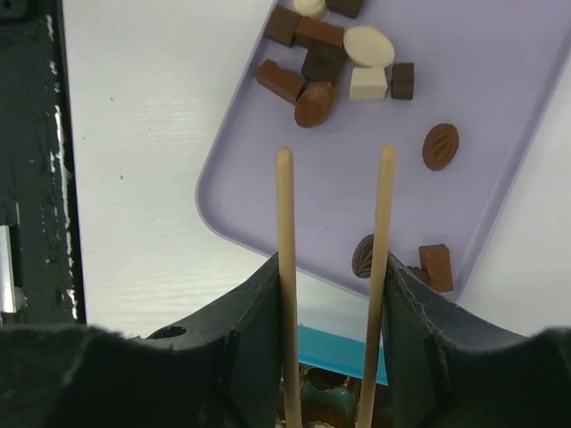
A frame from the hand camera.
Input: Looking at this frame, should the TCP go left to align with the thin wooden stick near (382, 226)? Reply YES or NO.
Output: NO
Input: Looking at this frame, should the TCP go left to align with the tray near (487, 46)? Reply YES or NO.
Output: NO
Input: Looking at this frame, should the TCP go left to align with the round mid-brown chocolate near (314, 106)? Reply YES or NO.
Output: YES
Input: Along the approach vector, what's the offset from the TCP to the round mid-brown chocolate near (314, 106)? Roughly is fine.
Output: 16 cm
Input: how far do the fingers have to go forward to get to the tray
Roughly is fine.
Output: 21 cm
